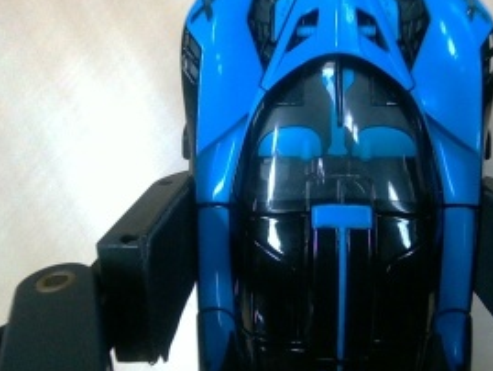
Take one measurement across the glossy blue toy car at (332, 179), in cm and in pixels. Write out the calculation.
Real size ≈ 5.4 cm
Endpoints: (197, 179), (479, 179)
Apparent size = 479 − 197 = 282 px
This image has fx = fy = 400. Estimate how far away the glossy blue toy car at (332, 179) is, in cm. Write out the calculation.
Distance = focal length × real size ÷ apparent size = 400 × 5.4 ÷ 282 = 7.7 cm
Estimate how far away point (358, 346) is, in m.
0.07
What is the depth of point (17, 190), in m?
0.13
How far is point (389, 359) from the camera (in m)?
0.07
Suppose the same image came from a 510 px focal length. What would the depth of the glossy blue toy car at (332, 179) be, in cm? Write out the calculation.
Distance = focal length × real size ÷ apparent size = 510 × 5.4 ÷ 282 = 9.8 cm
